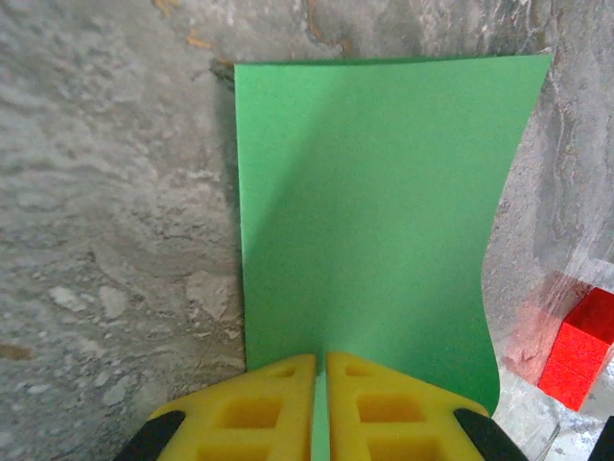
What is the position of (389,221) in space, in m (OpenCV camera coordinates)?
(0.018, -0.002, 0.087)

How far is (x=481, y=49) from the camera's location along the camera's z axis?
89mm

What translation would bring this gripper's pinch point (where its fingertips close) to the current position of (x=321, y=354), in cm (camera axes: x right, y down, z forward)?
(0.1, -0.4, 0.0)

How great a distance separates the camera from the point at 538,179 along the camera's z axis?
0.143m

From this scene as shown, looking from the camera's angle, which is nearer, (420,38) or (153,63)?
(153,63)

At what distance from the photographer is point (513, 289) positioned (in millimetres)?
175

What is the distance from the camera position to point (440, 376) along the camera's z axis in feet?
0.427

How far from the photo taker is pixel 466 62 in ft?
0.266

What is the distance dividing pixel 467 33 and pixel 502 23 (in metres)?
0.015

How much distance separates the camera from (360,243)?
84mm

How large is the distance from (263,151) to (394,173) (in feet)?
0.109

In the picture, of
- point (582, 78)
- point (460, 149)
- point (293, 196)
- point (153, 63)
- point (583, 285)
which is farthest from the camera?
point (583, 285)

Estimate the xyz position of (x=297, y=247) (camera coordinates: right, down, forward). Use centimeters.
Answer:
(-0.3, 0.3, 7.4)

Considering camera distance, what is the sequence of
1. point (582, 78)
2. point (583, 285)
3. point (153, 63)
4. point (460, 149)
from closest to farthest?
point (153, 63) → point (460, 149) → point (582, 78) → point (583, 285)

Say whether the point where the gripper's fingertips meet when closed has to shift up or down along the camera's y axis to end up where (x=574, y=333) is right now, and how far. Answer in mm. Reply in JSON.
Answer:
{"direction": "down", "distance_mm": 42}

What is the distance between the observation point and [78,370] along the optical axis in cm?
5.5

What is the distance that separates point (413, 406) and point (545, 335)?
0.808 feet

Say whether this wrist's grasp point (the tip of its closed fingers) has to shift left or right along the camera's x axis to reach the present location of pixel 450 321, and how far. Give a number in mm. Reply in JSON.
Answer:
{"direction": "right", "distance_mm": 46}

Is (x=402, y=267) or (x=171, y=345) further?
(x=402, y=267)

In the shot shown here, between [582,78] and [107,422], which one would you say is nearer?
[107,422]

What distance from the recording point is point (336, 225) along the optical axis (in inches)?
3.05

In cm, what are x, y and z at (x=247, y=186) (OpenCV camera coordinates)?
(-1.0, -0.7, 6.1)

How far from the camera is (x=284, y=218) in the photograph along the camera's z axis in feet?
0.225

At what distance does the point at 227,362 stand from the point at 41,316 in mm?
35

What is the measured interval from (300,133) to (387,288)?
5.2 centimetres

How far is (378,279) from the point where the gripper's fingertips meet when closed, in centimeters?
2.8
